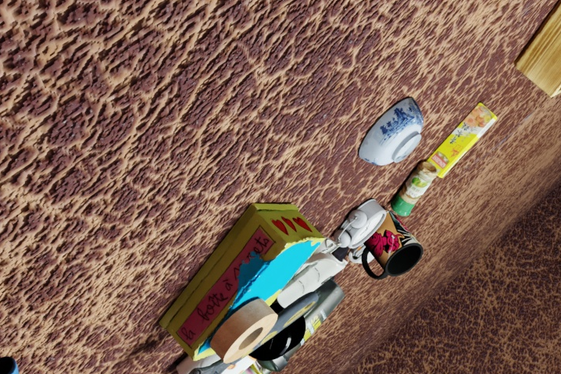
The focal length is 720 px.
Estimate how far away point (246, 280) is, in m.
0.92
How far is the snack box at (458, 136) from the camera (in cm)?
131.8
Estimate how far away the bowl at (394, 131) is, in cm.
102.5
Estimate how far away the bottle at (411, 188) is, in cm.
133.7
